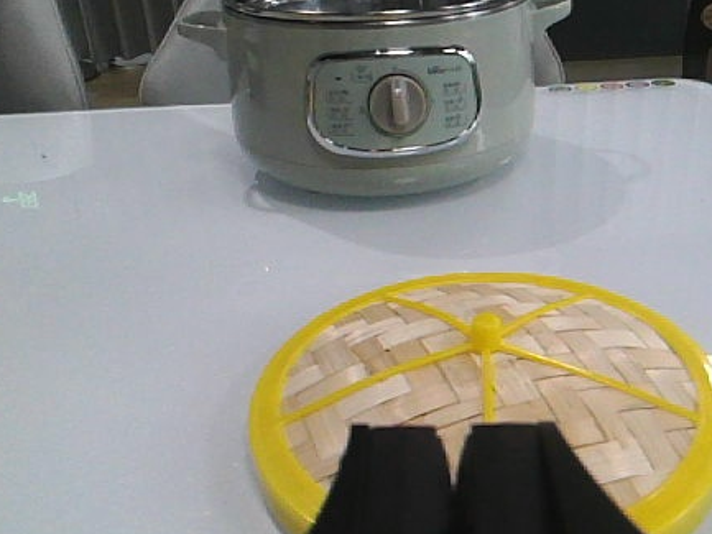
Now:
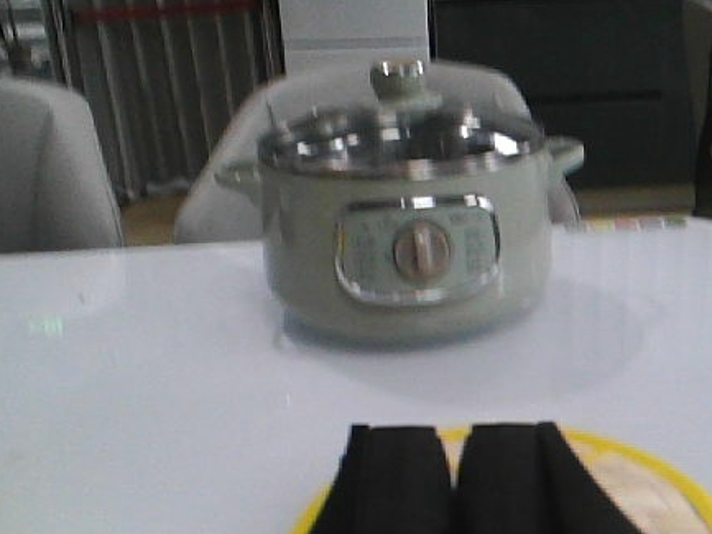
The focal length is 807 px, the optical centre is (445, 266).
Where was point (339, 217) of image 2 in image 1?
[310, 69]
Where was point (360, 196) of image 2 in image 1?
[332, 46]
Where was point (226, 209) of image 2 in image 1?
[192, 67]
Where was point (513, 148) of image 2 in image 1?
out of view
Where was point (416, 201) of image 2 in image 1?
[392, 52]
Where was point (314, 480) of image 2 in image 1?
[290, 330]
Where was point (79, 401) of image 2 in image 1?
[47, 257]
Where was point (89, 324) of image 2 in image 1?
[54, 183]
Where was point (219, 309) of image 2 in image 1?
[189, 168]
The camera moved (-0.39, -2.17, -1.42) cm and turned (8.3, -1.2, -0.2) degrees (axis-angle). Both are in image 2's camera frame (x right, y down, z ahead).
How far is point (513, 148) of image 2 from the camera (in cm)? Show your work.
Match in image 1: out of view, so can't triangulate
Estimated depth: about 64.0 cm
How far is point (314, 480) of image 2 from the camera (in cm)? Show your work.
Match in image 1: (290, 330)
Lens distortion: small
Without the rotation = (290, 330) rotated by (-8.3, 1.2, 0.2) degrees = (304, 449)
Shift in y = 449 - 480 = -31 px
Pixels from centre = 449 - 266 = 183 px
Depth = (focal length * move down - pixels from centre * move ahead) / shift = (807 * (-2.17) - 183 * (-1.42)) / (-31) = (-1751.19 - (-259.86)) / (-31) = -1491.33 / (-31) = 48.1 cm
